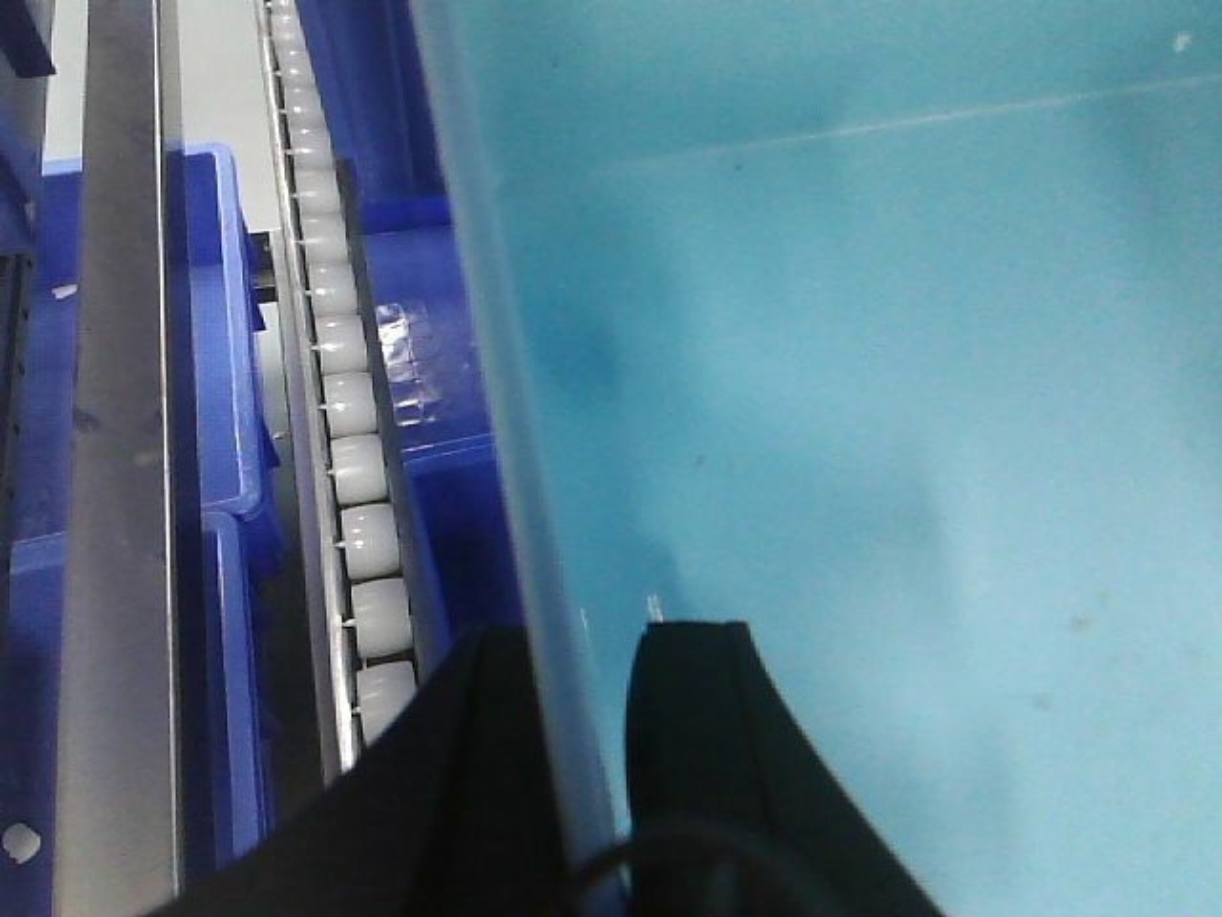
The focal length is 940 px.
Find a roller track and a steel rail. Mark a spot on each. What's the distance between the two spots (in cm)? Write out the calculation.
Roller track: pixel (346, 461), depth ≈ 43.7 cm
Steel rail: pixel (115, 480), depth ≈ 36.1 cm
Gap in the image plane ≈ 6.8 cm
Depth gap = 43.7 - 36.1 = 7.6 cm
Distance = √(gap in the image plane² + depth gap²) = √(6.8² + 7.6²) = 10.2 cm
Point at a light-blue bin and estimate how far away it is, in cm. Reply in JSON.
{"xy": [860, 383], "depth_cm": 21.0}
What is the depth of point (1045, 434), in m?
0.208
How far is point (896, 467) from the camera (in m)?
0.208
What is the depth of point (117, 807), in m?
0.299
